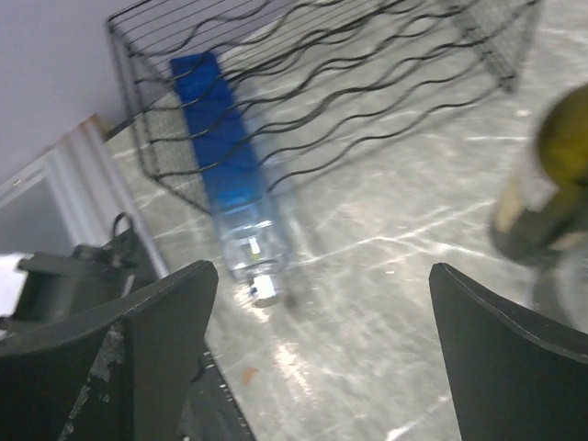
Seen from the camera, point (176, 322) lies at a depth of 4.6 in.
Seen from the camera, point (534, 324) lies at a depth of 3.2 in.
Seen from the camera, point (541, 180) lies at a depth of 9.2 in.
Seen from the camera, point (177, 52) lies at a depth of 22.7 in.
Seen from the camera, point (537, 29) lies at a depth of 17.7 in.
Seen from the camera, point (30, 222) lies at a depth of 22.2 in.
